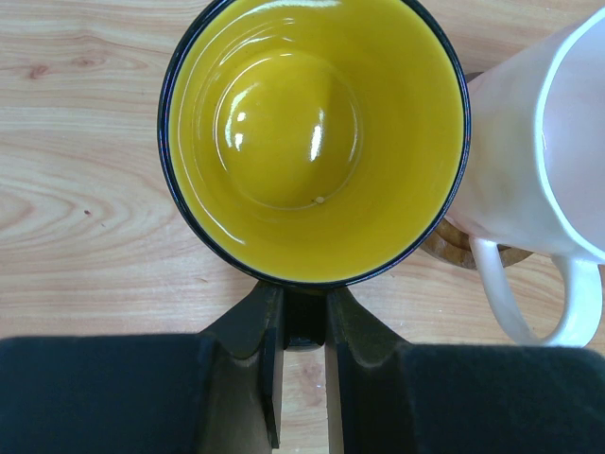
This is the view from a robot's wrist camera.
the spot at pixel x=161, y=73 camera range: 18.2 cm.
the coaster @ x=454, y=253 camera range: 20.4 cm.
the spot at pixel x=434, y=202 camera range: 10.7 cm.
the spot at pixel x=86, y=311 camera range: 18.5 cm.
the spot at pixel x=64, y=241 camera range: 18.1 cm.
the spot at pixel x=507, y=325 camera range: 15.7 cm.
